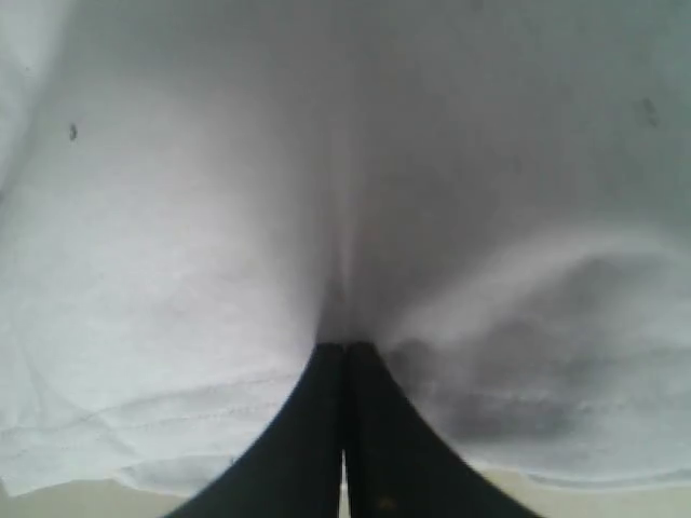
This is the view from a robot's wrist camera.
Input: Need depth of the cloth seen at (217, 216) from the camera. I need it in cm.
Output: 11.6 cm
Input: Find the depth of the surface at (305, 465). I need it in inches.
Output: 2.8 in
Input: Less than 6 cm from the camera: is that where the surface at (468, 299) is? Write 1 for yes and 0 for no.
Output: 0
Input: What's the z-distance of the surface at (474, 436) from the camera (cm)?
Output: 12.3 cm
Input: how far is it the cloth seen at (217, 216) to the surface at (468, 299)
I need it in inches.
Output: 2.2 in
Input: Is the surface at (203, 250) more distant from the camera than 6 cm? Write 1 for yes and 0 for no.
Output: 1
